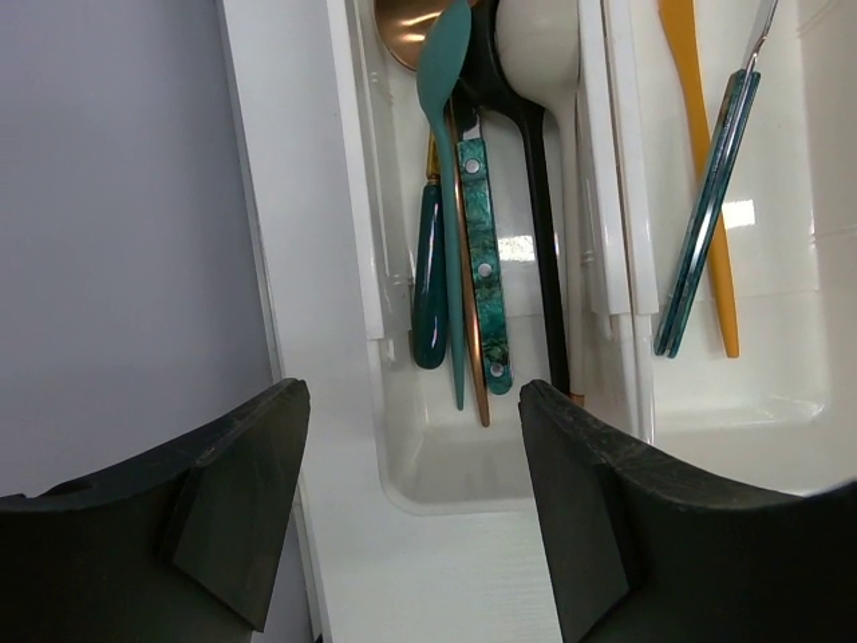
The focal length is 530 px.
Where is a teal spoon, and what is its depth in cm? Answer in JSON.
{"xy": [447, 40], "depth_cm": 20.4}
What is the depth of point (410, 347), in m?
0.244
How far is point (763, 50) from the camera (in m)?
0.221
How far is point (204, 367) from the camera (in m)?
0.255
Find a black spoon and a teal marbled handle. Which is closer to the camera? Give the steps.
Black spoon: pixel (484, 81), depth: about 20.6 cm
Teal marbled handle: pixel (472, 150), depth: about 23.2 cm
Depths: 20.6 < 23.2
Answer: black spoon
